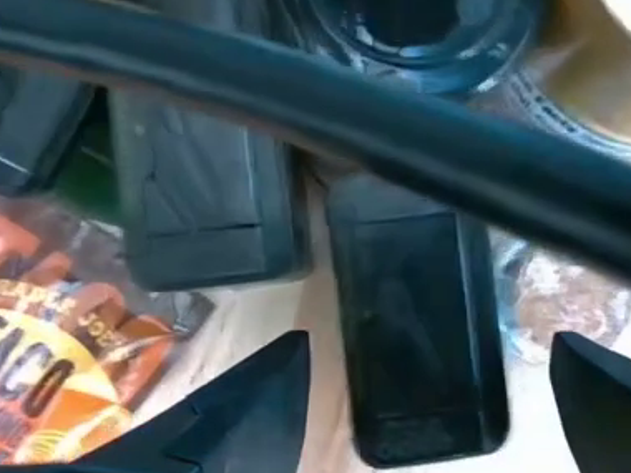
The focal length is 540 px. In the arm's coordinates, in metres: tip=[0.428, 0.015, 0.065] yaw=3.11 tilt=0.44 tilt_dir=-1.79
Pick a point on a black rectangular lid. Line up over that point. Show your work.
Black rectangular lid: pixel (414, 334)
Where the gripper would land: (434, 352)
Offset right in the picture ≈ -0.006 m
Offset up in the picture ≈ 0.005 m
Picture right, in the arm's axes = (cos(yaw), sin(yaw)) = (cos(3.11), sin(3.11)) = (-1.000, 0.032)
Picture up, in the arm's axes = (-sin(yaw), cos(yaw)) = (-0.032, -1.000)
Move = offset right × picture right + offset up × picture up = -0.006 × (-1.000, 0.032) + 0.005 × (-0.032, -1.000) = (0.006, -0.005) m
New position = tip + move = (0.428, 0.015) + (0.006, -0.005) = (0.434, 0.010) m
Distance to move = √(0.006² + (-0.005)²) = 0.008 m
Lined up already (within 0.02 m)? 0.008 < 0.02, so yes
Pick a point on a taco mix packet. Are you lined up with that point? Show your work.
Taco mix packet: pixel (0, 359)
Where the gripper would land: (434, 352)
Offset right in the picture ≈ -0.122 m
Offset up in the picture ≈ -0.008 m
Picture right, in the arm's axes = (cos(yaw), sin(yaw)) = (cos(3.11), sin(3.11)) = (-1.000, 0.032)
Picture up, in the arm's axes = (-sin(yaw), cos(yaw)) = (-0.032, -1.000)
Move = offset right × picture right + offset up × picture up = -0.122 × (-1.000, 0.032) + (-0.008) × (-0.032, -1.000) = (0.122, 0.004) m
New position = tip + move = (0.428, 0.015) + (0.122, 0.004) = (0.550, 0.019) m
Distance to move = √(0.122² + 0.004²) = 0.122 m
Lined up (within 0.02 m)? 0.122 ≥ 0.02, so no
